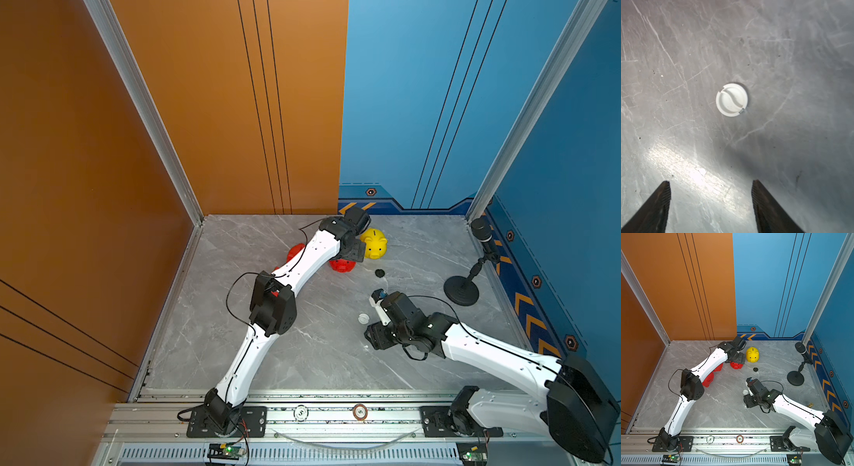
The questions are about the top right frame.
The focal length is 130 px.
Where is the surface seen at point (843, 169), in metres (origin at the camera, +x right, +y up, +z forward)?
(0.104, -0.050, 0.158)

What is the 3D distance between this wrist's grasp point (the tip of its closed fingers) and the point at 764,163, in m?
0.080

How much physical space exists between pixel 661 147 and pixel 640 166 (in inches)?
1.61

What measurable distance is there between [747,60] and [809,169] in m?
0.132

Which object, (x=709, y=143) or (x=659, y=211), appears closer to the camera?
(x=659, y=211)

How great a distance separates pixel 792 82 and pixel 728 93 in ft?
0.238

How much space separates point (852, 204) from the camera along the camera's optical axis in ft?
0.515

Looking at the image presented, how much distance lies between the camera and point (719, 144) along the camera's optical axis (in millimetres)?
159

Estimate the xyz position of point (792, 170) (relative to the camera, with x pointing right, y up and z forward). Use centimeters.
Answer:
(5.7, -5.5, 15.8)

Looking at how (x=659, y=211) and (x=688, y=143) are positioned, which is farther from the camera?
(x=688, y=143)

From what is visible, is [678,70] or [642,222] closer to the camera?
[642,222]

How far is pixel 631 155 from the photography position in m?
0.157

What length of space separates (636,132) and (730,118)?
132mm

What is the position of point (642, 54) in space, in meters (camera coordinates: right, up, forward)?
(-0.136, 0.083, 0.163)

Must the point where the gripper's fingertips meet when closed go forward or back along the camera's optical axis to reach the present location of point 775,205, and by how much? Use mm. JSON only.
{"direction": "back", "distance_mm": 19}

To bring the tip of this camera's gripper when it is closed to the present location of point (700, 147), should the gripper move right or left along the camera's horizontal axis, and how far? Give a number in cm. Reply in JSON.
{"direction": "left", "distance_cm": 2.8}

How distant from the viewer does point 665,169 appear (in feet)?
0.515

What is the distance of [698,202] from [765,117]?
126 mm

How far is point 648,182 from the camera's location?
6.14 inches

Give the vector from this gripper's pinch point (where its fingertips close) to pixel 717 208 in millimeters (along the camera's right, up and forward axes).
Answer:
(-6, -53, 61)

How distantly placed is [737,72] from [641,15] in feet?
0.538

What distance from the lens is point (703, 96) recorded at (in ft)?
0.528

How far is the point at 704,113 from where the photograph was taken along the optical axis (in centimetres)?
16.0

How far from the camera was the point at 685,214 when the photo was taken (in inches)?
6.10

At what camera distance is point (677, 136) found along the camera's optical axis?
0.520ft
